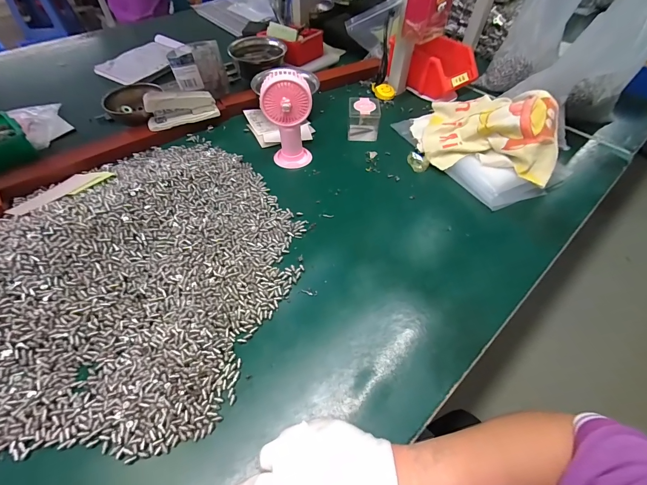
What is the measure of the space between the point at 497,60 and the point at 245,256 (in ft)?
2.265

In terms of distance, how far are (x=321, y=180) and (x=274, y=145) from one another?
0.129 m

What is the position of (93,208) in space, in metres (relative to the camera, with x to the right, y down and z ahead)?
(-0.301, -0.045, 0.402)

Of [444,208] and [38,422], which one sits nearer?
[38,422]

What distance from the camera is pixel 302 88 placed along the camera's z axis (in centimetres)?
44.2

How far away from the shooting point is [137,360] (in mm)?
317

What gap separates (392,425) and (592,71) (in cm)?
67.1

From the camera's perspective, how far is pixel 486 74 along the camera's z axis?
692 millimetres

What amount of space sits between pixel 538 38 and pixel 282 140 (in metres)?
0.554

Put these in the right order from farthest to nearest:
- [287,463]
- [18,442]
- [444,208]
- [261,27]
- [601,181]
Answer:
[261,27] > [601,181] > [444,208] > [18,442] > [287,463]

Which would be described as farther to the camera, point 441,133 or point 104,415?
point 441,133

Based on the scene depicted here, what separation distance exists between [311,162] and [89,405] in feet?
1.442

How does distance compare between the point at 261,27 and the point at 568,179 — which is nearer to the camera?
the point at 568,179

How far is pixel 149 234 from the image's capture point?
412 millimetres

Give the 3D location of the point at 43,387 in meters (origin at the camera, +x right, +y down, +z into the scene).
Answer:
(-0.280, 0.145, 0.307)

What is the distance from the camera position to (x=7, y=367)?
1.025 feet

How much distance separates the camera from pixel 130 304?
14.33 inches

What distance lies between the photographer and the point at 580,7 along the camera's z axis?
116.6 centimetres

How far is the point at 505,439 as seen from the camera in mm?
263

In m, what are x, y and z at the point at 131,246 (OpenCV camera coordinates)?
(-0.251, 0.006, 0.401)

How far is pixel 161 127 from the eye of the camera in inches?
21.82

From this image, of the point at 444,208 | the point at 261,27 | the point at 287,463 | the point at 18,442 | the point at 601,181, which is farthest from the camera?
the point at 261,27

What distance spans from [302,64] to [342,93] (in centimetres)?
12.5
